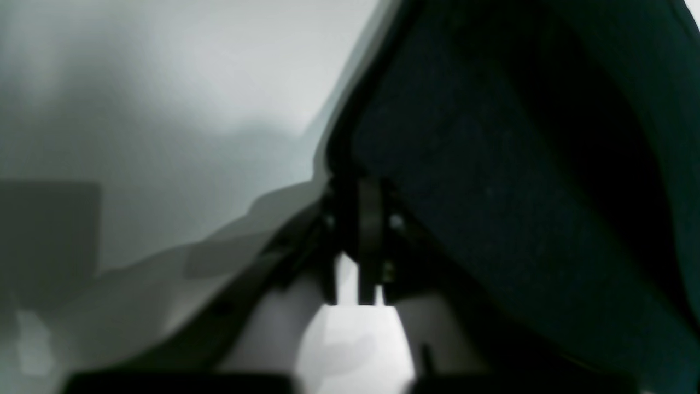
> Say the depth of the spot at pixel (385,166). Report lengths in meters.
0.120 m or so.
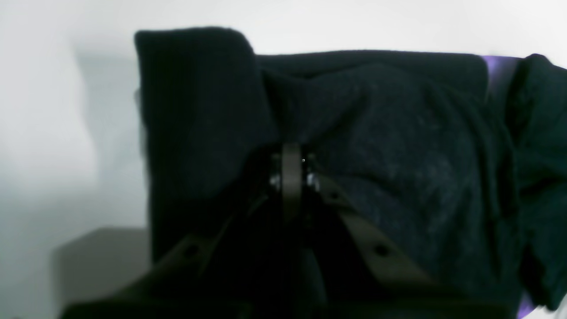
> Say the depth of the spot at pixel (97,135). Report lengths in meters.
0.111 m or so.
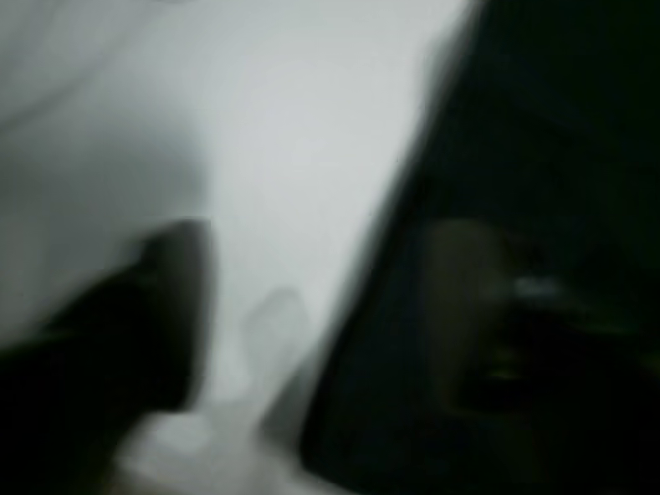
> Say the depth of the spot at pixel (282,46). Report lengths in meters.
0.222 m or so.
